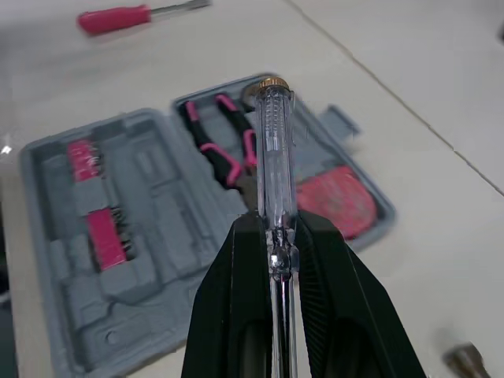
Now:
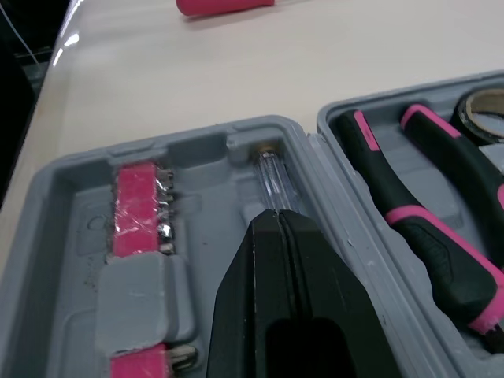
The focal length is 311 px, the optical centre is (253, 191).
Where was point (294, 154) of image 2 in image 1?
[158, 127]
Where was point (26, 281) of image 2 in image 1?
[36, 199]
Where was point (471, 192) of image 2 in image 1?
[238, 134]
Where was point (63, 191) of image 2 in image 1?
[36, 160]
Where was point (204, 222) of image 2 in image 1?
[118, 164]
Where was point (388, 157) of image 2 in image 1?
[207, 122]
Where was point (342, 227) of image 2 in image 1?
[178, 155]
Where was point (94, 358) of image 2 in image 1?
[78, 223]
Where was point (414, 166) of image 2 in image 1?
[217, 126]
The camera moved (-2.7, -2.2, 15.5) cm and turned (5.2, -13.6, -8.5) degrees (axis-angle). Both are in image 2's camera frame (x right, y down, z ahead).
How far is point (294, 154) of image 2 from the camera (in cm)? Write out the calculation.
Same point in image 1: (158, 127)
Lens distortion: small
Corrected for the turn = (158, 127) rotated by (-5.2, 13.6, 8.5) degrees = (243, 151)
Shift in x = 243 - 294 = -51 px
Pixels from centre = 243 - 253 = -10 px
Depth = (focal length * move right - pixels from centre * move ahead) / shift = (311 * (-2.7) - (-10) * 15.5) / (-51) = (-839.7 - (-155)) / (-51) = -684.7 / (-51) = 13.4 cm
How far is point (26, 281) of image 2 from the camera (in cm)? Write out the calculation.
Same point in image 1: (36, 199)
Lens distortion: small
Corrected for the turn = (36, 199) rotated by (-5.2, 13.6, 8.5) degrees = (130, 201)
Shift in x = 130 - 26 = 104 px
Pixels from centre = 130 - 253 = -123 px
Depth = (focal length * move right - pixels from centre * move ahead) / shift = (311 * (-2.7) - (-123) * 15.5) / 104 = (-839.7 - (-1906.5)) / 104 = 1066.8 / 104 = 10.3 cm
